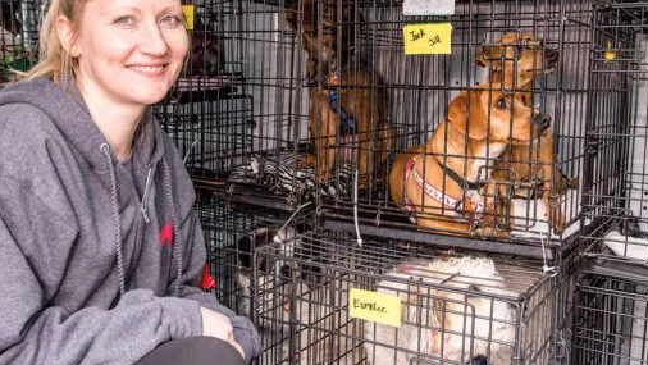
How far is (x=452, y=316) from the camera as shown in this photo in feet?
6.34

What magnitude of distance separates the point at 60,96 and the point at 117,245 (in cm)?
34

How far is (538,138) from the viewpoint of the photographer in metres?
1.96

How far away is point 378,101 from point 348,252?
2.71 feet

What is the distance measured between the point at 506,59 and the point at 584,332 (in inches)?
42.1

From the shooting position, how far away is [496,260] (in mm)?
2215

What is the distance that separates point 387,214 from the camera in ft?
7.53

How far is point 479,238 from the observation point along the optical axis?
2050 millimetres

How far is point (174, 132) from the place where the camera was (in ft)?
8.95

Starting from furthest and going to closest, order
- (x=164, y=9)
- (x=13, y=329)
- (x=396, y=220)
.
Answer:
(x=396, y=220), (x=164, y=9), (x=13, y=329)

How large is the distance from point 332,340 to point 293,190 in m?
0.54

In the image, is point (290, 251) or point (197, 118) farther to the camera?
point (197, 118)

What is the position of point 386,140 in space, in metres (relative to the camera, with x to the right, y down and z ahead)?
(0.26, -0.18, 2.78)

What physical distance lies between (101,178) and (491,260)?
1.21 metres

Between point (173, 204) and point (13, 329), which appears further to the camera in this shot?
point (173, 204)

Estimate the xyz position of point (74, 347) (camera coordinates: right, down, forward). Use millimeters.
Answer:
(-458, 304, 1231)

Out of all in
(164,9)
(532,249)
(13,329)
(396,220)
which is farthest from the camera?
(396,220)

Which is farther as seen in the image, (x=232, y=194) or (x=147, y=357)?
(x=232, y=194)

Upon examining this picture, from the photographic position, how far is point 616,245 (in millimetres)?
2204

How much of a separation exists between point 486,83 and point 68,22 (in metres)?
1.40

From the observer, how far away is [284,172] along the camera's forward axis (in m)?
2.51

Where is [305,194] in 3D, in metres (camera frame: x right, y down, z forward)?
(-0.07, 0.04, 2.41)

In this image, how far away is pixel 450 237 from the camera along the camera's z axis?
2.09 m
